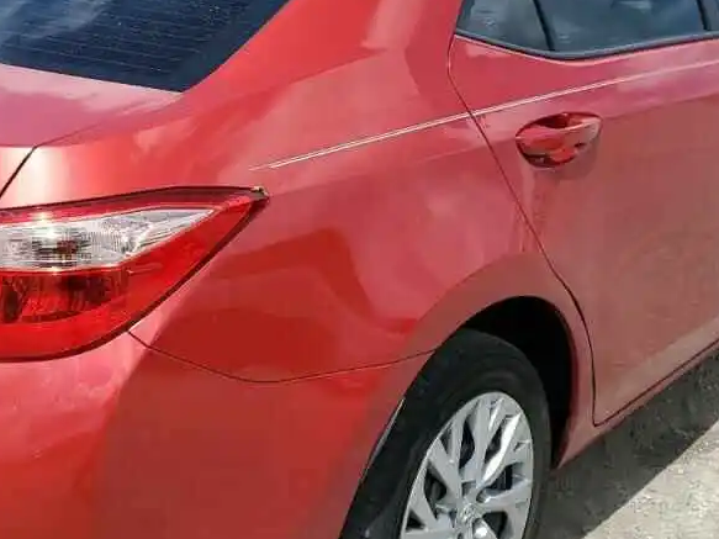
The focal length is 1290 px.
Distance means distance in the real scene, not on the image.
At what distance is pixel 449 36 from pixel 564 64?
384 mm

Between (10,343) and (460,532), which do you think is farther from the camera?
(460,532)

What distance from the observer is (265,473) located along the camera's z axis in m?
2.12

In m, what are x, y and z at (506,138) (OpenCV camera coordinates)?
(0.29, -0.26, 2.53)

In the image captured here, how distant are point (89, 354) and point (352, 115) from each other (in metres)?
0.64

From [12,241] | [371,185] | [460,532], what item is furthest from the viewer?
[460,532]

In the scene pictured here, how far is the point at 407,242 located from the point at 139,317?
21.9 inches

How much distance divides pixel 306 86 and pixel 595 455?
74.2 inches

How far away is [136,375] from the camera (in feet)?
6.27

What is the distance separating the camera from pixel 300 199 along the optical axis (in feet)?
6.87

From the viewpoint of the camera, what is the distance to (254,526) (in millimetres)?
2132

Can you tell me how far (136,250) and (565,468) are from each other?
1989 mm

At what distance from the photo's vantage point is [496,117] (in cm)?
252

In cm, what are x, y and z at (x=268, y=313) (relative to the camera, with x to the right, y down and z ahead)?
(-15, 7, 205)

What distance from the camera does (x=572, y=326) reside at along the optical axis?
2795 mm

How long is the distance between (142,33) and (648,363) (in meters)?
1.54

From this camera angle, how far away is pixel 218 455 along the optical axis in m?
2.04

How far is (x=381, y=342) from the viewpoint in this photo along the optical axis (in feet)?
7.32

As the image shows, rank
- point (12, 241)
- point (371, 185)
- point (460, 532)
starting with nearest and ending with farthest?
1. point (12, 241)
2. point (371, 185)
3. point (460, 532)

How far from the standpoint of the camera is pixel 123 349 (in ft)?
6.25

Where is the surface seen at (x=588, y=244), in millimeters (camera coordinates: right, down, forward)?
(488, -54, 2778)

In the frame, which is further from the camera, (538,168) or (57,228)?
(538,168)

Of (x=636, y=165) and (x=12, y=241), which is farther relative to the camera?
(x=636, y=165)
